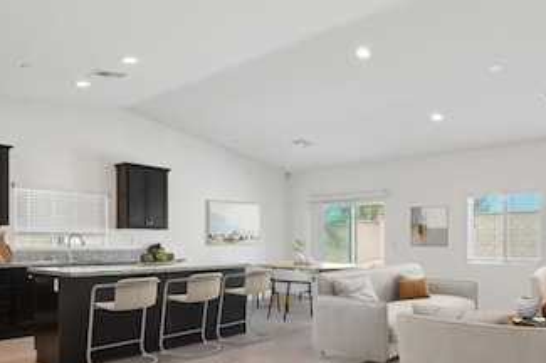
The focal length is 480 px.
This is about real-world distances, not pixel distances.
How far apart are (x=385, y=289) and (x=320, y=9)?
302 cm

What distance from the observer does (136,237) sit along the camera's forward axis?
8275 millimetres

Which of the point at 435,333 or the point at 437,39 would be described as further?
the point at 437,39

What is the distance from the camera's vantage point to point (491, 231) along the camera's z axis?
729cm

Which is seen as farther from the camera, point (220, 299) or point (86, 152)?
point (86, 152)

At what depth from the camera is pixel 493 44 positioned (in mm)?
4527

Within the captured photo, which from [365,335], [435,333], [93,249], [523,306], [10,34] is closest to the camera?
[435,333]

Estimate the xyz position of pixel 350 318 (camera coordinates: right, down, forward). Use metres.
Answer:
(0.75, 1.32, 4.44)

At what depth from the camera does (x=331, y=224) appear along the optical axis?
999 centimetres

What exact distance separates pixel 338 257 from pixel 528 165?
439 centimetres

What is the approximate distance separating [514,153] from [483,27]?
11.4 ft

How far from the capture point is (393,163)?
887 centimetres

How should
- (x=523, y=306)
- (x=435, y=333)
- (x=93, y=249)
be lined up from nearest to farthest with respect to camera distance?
(x=435, y=333), (x=523, y=306), (x=93, y=249)

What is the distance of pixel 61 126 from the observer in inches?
306

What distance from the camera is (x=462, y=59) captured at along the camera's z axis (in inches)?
194

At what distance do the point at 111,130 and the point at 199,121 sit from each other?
1305mm

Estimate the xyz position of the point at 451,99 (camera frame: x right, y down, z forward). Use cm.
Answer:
(233, -107, 599)

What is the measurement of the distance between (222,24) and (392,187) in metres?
5.18

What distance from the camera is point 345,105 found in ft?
22.3

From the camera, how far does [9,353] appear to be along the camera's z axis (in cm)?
565

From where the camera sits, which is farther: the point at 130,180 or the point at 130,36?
the point at 130,180

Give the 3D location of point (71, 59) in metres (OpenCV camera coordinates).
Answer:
(-2.03, -1.25, 5.74)

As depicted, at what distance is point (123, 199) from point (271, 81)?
10.4ft
